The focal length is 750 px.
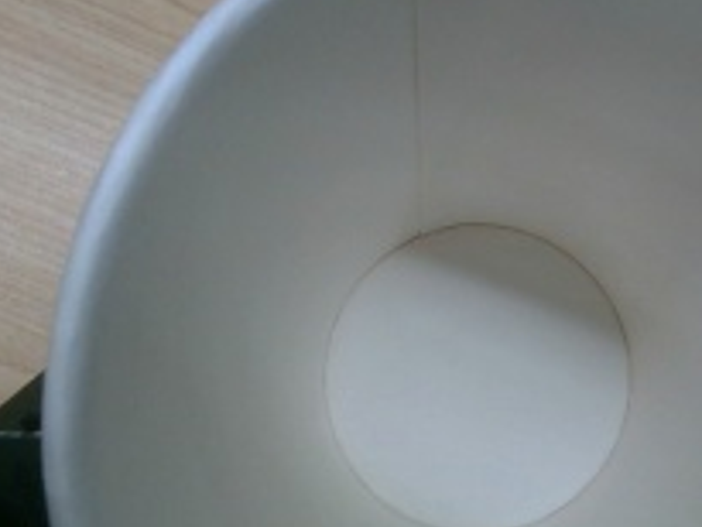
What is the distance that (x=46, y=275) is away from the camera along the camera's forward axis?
0.189 m

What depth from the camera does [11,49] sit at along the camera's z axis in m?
0.204

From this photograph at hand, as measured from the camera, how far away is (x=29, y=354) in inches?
7.26

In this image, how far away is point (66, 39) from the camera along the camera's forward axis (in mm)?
204

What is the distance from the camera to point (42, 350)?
18.4 centimetres

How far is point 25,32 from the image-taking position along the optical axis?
20.5 cm

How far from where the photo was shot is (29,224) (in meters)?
0.193

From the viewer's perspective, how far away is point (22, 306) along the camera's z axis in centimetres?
18.8
